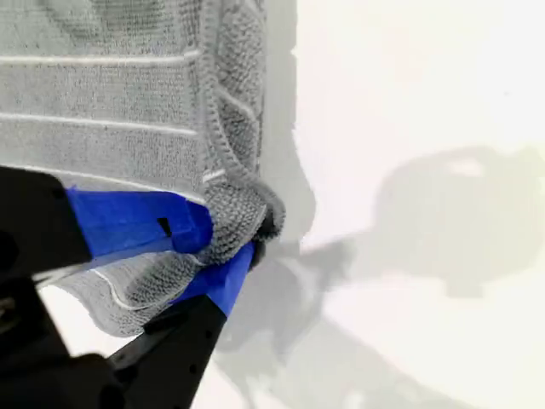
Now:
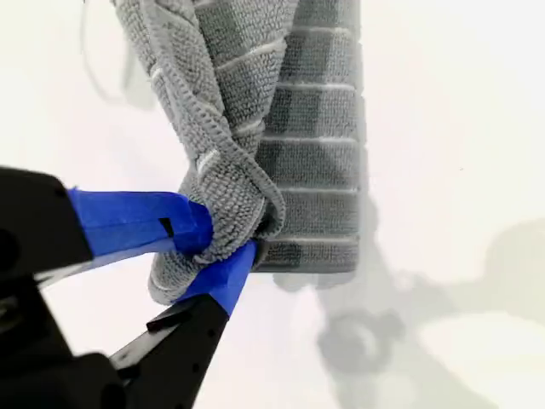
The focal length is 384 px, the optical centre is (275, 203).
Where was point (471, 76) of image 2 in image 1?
out of view
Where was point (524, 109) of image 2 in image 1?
out of view
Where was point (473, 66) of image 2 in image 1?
out of view
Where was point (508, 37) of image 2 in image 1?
out of view
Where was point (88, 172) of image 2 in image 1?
out of view
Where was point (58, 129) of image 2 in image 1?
out of view
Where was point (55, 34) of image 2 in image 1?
out of view
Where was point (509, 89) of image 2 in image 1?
out of view
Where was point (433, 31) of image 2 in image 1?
out of view
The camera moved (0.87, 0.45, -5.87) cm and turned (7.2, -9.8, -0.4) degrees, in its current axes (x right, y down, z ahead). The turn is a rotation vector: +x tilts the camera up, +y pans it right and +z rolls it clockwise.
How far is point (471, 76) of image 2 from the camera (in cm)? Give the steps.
In image 1: out of view, so can't triangulate
Depth by eye ≈ 16.4 cm
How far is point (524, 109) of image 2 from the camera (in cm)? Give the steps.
In image 1: out of view, so can't triangulate
Depth by eye ≈ 15.9 cm
